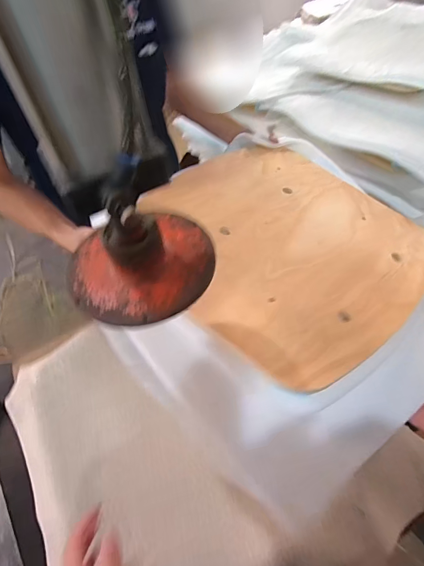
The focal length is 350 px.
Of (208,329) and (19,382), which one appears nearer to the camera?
(208,329)

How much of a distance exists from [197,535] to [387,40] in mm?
1706

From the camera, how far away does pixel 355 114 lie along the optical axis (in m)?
1.068

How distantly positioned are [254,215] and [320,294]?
6.97 inches

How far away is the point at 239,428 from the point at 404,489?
0.332m

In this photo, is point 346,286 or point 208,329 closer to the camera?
point 208,329

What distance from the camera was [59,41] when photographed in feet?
0.613

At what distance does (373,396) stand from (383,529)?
243 mm

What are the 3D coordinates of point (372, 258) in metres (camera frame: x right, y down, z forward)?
(0.255, -0.039, 0.564)

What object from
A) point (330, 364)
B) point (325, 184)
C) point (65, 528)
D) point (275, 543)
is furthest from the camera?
point (325, 184)

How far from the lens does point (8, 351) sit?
180.4cm

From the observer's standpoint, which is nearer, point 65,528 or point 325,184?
point 65,528

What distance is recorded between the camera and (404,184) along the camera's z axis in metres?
0.898

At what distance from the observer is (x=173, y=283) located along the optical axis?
323mm

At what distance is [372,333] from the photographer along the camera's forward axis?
1.534 ft

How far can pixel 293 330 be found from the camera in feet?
1.509

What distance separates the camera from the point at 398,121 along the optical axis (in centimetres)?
101.4

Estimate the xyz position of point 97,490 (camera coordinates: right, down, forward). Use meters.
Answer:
(-0.189, 0.343, 0.586)

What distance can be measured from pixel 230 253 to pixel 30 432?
0.498m

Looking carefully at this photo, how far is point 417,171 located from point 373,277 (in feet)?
1.399

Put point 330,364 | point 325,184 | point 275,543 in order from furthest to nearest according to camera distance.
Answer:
point 325,184 → point 275,543 → point 330,364

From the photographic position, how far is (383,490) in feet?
1.821

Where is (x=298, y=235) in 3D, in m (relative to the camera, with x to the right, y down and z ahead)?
(0.143, -0.079, 0.584)
